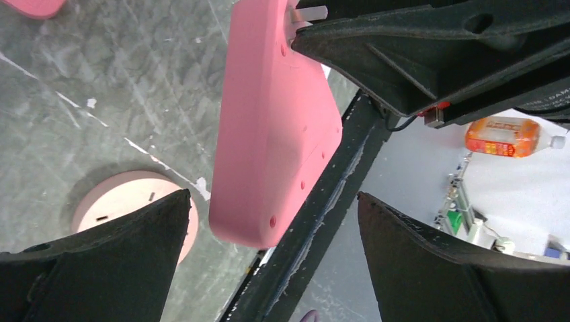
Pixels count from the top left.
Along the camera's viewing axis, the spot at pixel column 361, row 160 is 494 mm out.
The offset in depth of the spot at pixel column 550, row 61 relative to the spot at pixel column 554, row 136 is -577 mm.
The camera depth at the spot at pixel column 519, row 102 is 133 mm.
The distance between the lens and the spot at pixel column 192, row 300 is 335 mm.
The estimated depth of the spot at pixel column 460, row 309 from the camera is 63 mm.
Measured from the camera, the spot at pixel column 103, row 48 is 233 mm away.
